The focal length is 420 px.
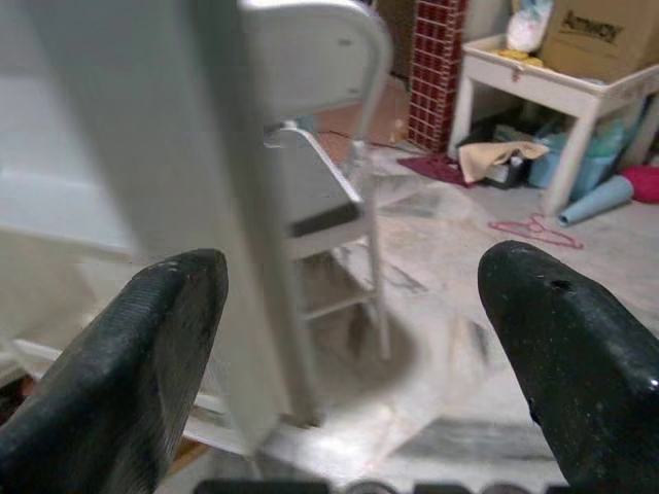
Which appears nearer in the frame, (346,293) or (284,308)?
(284,308)

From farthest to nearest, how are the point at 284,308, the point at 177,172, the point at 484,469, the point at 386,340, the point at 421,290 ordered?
the point at 421,290 > the point at 386,340 > the point at 484,469 > the point at 284,308 > the point at 177,172

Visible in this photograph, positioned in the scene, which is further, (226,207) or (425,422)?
(425,422)

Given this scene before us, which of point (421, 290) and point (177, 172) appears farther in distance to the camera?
point (421, 290)

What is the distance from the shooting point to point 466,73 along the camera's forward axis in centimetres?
134.4

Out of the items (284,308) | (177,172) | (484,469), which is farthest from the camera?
(484,469)

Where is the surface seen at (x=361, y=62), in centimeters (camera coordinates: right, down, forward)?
(3.7, -22.9, 51.6)

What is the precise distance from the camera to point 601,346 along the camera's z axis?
0.06m

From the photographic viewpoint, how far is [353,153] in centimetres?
75.6

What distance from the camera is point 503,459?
0.80 metres

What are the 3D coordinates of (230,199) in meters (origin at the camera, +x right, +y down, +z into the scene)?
(-0.079, -0.036, 0.321)

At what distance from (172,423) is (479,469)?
0.88 meters

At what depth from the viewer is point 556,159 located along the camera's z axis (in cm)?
126.5

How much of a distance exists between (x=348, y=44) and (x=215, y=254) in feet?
1.49

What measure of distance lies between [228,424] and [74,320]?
0.28m

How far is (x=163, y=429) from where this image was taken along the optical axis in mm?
67

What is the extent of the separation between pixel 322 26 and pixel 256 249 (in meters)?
0.26

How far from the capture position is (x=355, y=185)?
0.80 meters

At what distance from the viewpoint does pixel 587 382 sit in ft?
0.21

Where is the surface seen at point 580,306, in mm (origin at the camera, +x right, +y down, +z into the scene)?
(40, 10, 67)

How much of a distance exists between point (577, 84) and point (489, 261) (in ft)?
3.94

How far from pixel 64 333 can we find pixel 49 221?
280mm

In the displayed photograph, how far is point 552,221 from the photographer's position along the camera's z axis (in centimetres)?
126.7
